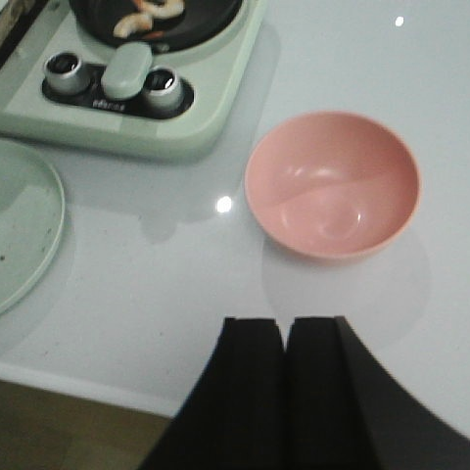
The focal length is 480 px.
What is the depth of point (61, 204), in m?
0.42
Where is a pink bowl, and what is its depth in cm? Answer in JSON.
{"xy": [332, 180], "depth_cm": 41.7}
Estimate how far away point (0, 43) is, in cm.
44.5
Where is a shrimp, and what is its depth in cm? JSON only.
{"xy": [132, 23], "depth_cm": 45.9}
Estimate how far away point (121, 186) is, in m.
0.44
